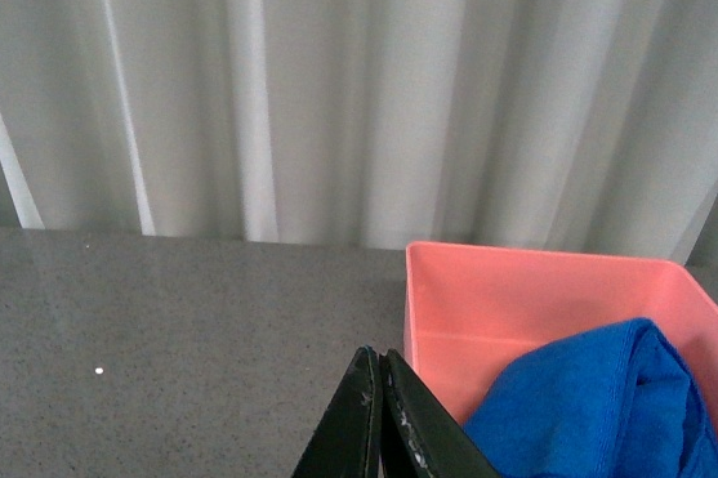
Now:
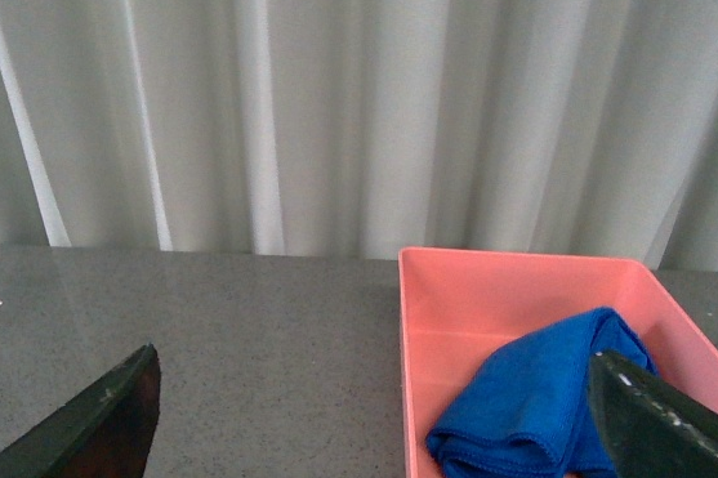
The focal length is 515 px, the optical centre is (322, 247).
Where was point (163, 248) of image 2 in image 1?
[144, 232]
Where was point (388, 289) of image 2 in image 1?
[391, 283]
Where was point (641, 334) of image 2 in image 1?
[680, 347]
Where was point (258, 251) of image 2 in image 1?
[249, 237]
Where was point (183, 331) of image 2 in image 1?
[163, 329]
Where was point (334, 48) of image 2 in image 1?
[336, 11]
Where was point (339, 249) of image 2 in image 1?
[338, 236]
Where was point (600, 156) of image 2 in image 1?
[629, 140]
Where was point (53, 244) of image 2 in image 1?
[24, 225]
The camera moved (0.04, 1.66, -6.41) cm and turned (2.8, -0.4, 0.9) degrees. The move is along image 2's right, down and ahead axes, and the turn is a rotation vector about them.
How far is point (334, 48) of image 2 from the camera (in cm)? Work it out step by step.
Same point in image 1: (336, 11)
Lens distortion: small
With the camera's turn undone = (336, 11) rotated by (-2.8, 0.4, -0.9) degrees = (336, 41)
Parallax in y = 41 - 48 = -7 px, too small to triangulate
Depth ≈ 61.0 cm
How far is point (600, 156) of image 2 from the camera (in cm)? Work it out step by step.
Same point in image 1: (629, 140)
Lens distortion: small
With the camera's turn undone = (629, 140) rotated by (-2.8, 0.4, -0.9) degrees = (630, 161)
Parallax in x = 630 - 600 = 30 px
Pixels from centre = 630 - 322 = 308 px
Depth = (focal length × move right - pixels from centre × move ahead) / parallax = (515 × 0.04 - 308 × (-6.41)) / 30 = (20.6 - (-1974.28)) / 30 = 1994.88 / 30 = 66.5 cm
